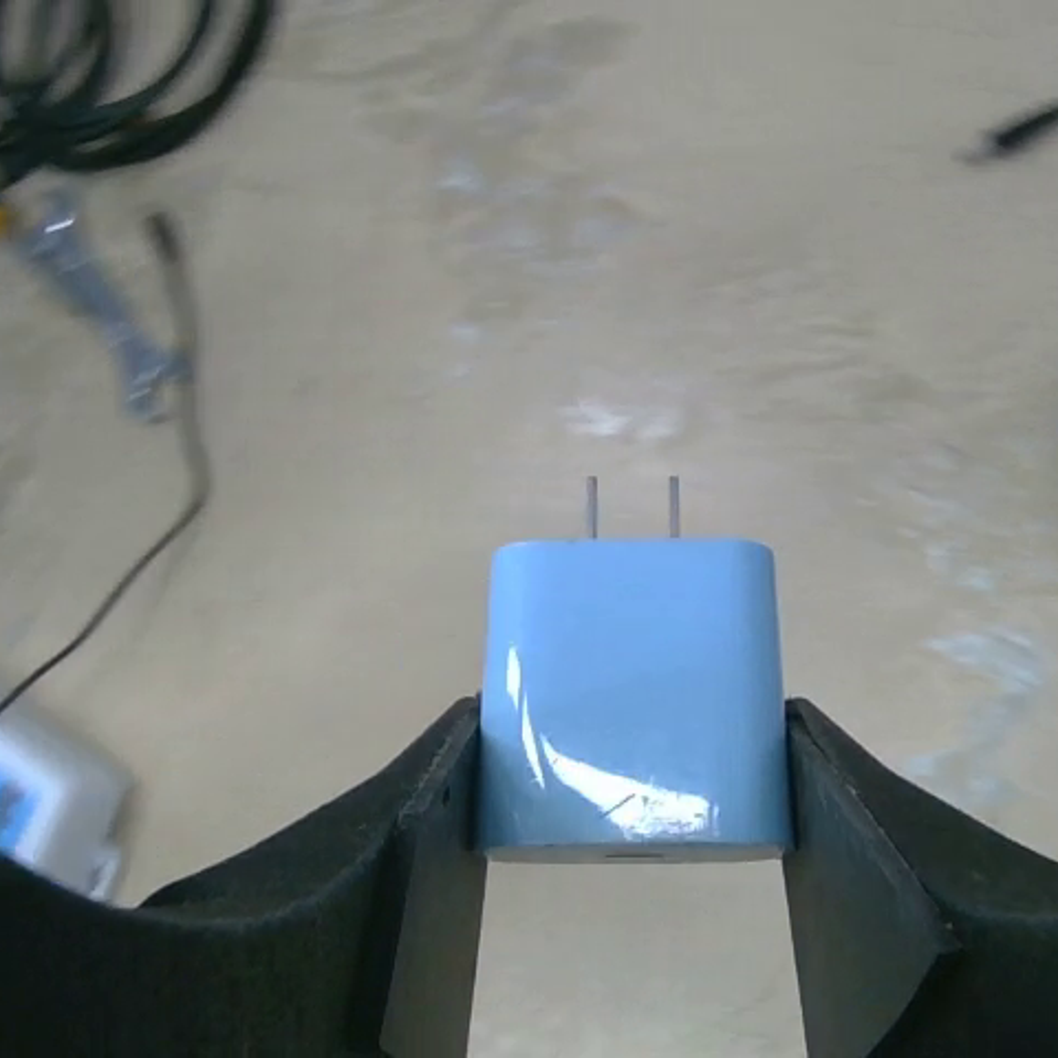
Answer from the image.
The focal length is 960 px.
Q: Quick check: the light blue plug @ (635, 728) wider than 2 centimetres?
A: Yes.
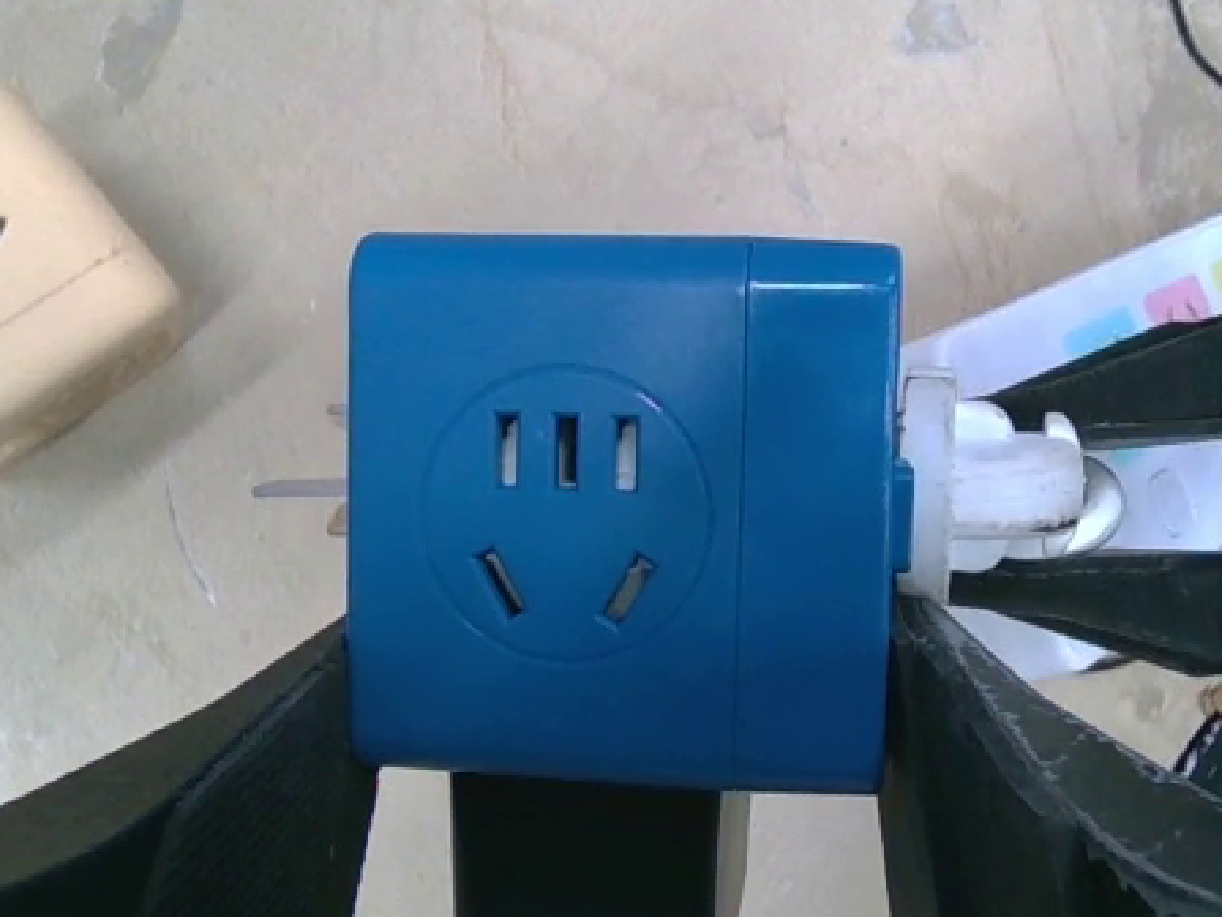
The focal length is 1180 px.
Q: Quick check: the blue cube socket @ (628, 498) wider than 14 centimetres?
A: No.
